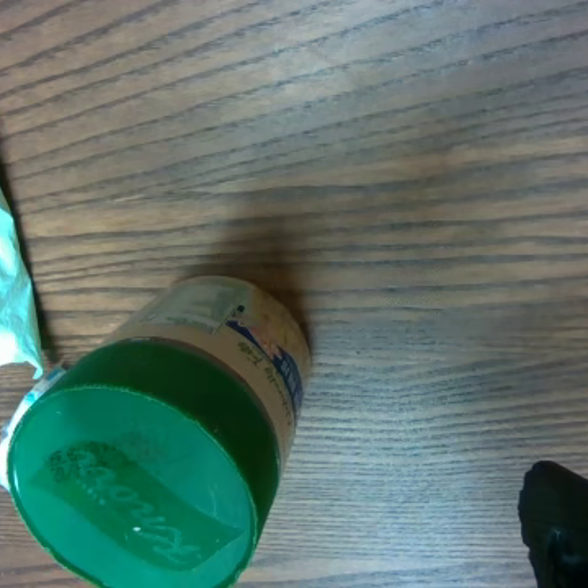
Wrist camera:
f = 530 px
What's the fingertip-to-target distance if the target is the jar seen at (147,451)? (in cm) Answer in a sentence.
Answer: The distance separating the jar seen at (147,451) from the fingertips is 3.8 cm.
